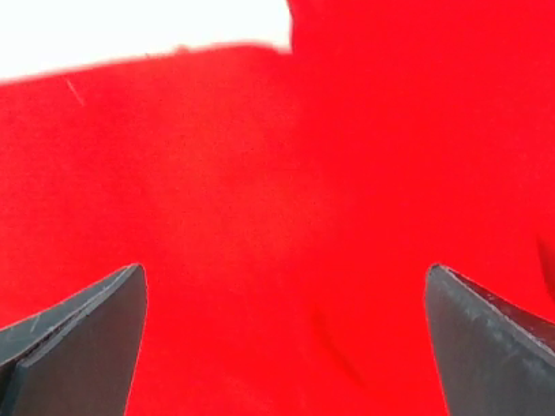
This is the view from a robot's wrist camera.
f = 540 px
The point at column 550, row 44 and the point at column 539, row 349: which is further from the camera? the point at column 550, row 44
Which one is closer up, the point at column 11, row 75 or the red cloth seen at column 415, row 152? the red cloth seen at column 415, row 152
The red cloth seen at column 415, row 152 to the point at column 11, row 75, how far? 0.376m
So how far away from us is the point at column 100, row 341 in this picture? 0.111m
